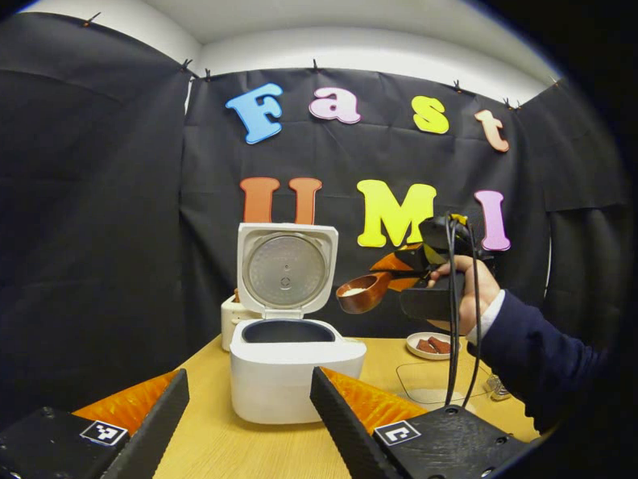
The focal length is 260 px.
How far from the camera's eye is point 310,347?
0.382 metres

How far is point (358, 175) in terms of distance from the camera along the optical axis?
104.4 centimetres

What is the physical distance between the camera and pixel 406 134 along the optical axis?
3.439 ft

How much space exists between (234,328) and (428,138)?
3.912 ft

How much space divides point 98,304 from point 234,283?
536 mm

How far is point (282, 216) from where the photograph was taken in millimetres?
1015

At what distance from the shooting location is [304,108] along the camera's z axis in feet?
3.486

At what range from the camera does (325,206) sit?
102.6cm

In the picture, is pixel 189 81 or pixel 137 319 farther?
pixel 189 81

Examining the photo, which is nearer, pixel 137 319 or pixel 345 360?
pixel 345 360

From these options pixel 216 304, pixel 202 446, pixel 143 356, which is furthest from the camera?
pixel 216 304

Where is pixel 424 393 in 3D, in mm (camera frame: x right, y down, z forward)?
(280, 395, 474)

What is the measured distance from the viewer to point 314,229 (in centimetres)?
62.0

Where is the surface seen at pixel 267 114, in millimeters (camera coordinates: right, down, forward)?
(-203, -667, 1052)

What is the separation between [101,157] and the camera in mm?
593

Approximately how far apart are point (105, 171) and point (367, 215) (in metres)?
0.995

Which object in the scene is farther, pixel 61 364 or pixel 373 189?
pixel 373 189

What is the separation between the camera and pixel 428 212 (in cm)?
103.6

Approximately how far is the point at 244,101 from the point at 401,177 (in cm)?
82.3

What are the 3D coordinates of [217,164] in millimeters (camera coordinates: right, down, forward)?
(-423, -379, 1014)

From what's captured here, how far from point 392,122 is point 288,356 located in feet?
3.766

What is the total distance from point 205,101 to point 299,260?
3.470 ft

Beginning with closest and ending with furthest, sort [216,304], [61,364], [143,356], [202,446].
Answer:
1. [202,446]
2. [61,364]
3. [143,356]
4. [216,304]
